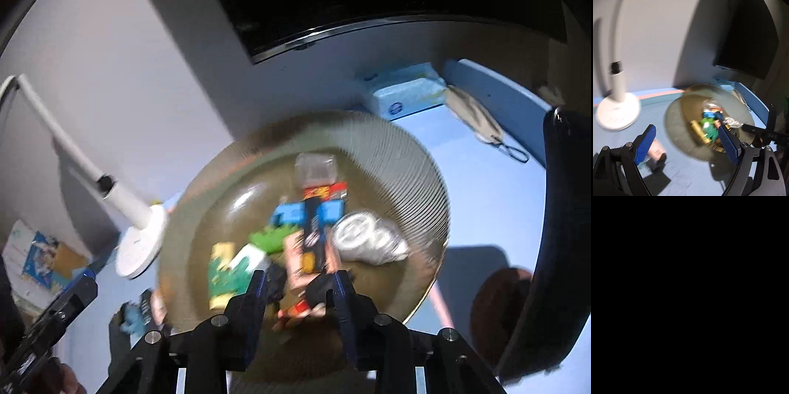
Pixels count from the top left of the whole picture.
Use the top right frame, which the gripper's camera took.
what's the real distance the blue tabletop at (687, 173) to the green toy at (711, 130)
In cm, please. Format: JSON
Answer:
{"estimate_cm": 13.3}
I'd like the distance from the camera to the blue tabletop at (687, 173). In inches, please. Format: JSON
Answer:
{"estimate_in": 6.3}
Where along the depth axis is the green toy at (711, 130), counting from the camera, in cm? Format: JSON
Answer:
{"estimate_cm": 24.3}
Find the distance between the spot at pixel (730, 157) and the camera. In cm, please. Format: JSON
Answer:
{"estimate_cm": 7.2}
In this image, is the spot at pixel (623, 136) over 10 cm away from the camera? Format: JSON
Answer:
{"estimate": true}
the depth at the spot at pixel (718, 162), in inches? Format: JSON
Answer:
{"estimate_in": 7.8}
